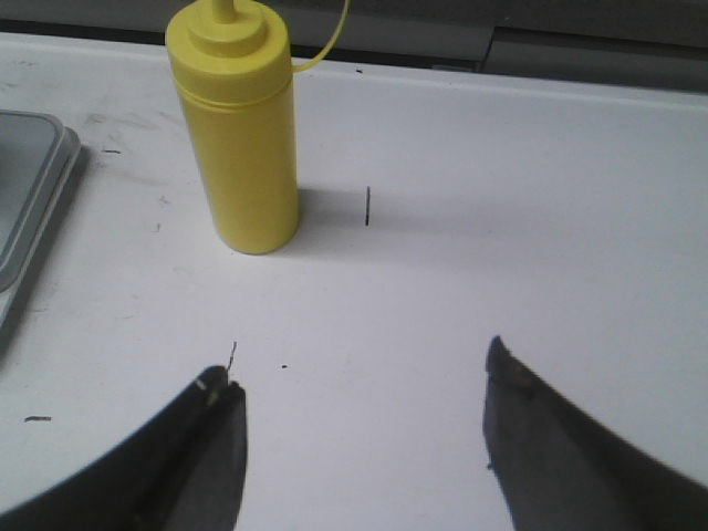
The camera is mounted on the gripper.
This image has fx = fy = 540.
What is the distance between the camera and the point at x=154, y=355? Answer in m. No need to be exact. 0.35 m.
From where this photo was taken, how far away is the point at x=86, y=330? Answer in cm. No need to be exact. 36 cm.
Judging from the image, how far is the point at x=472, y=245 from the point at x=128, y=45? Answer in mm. 360 mm.
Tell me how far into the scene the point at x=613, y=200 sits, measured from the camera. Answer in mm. 444 mm.
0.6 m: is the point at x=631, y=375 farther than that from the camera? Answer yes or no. No.
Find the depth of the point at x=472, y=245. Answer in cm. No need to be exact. 41 cm.
